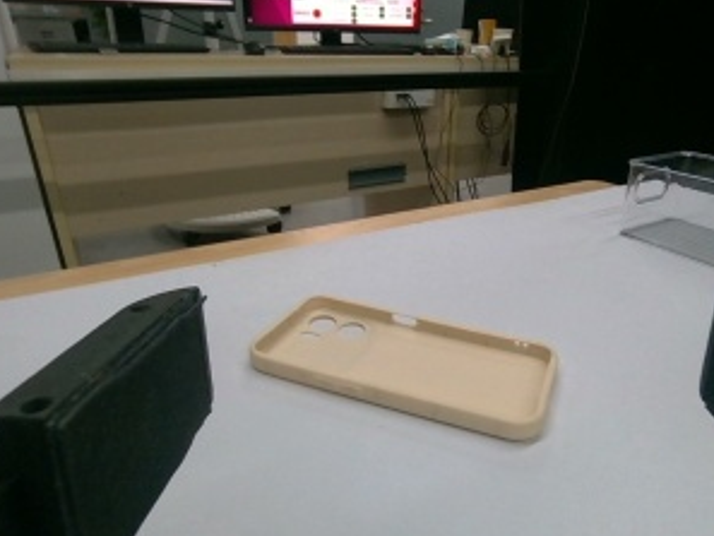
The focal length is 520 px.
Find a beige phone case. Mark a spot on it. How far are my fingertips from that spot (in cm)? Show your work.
Where the fingertips would meet: pixel (444, 308), depth ≈ 11.4 cm
Beige phone case: pixel (419, 368), depth ≈ 30.2 cm
Forward = object depth − fingertip depth = 30.2 − 11.4 = 18.8 cm
Right of the fingertips ≈ 0.2 cm
Down from the fingertips ≈ 4.7 cm
Distance = √(forward² + right² + down²) = √(18.8² + 0.2² + 4.7²) = 19.4 cm
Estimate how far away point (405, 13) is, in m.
1.84
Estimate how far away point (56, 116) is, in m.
1.20
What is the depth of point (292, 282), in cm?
40.7
